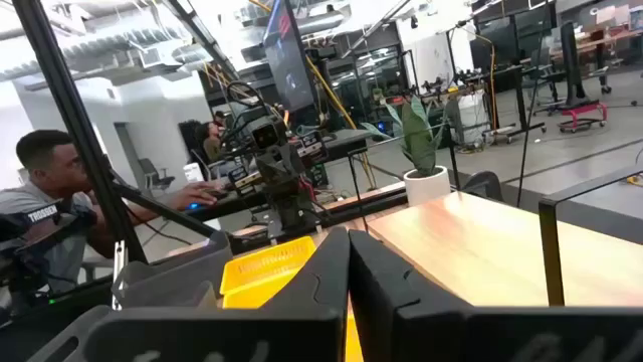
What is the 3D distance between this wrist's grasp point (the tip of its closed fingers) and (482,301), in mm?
321

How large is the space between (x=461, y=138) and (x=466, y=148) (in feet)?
0.445

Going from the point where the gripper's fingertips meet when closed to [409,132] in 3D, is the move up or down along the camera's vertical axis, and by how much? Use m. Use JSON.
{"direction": "up", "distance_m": 0.119}

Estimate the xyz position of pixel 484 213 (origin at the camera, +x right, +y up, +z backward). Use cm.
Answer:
(28.5, -5.3, -56.2)

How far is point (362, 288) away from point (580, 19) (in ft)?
17.664

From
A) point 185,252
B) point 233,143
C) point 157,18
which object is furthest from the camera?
point 157,18

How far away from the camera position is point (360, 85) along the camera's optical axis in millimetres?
4365

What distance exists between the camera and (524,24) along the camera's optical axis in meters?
3.778

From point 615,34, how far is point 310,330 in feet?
17.986

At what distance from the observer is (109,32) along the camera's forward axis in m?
3.386

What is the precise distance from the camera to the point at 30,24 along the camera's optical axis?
23.63 inches

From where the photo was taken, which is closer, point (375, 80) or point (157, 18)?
point (157, 18)

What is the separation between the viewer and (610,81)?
4.418 metres

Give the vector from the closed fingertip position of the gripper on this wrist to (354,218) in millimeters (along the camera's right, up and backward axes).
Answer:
(71, -67, -670)

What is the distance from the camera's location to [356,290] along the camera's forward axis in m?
0.085

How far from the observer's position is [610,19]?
3.846 metres

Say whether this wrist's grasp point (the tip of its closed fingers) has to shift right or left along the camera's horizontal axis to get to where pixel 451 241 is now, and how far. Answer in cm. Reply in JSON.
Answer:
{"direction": "right", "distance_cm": 19.3}

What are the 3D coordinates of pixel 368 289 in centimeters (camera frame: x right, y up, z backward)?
(1.1, -2.4, -7.5)

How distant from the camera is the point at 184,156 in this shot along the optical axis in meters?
4.244

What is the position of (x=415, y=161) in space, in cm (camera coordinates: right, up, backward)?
(20.3, 4.5, -69.4)

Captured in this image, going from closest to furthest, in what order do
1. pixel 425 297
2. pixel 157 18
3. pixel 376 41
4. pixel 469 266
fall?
pixel 425 297
pixel 469 266
pixel 157 18
pixel 376 41

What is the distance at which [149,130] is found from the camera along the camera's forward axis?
4.175 m

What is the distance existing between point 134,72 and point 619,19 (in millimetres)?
5886

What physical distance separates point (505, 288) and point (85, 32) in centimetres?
428.7

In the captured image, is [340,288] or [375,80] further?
[375,80]

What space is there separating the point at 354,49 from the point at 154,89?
265.2 centimetres

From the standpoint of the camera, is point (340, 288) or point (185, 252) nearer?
point (340, 288)
